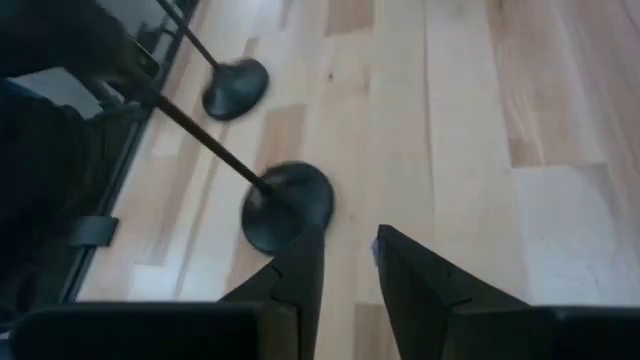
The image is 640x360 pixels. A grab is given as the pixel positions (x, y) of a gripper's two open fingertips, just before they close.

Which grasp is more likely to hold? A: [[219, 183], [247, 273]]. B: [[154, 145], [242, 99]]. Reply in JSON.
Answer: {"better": "B", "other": "finger_hits_object"}

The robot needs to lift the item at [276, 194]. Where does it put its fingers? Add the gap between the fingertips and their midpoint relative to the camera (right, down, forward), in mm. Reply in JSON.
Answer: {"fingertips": [[182, 162], [225, 118]], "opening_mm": 29, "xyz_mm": [-57, -21, 158]}

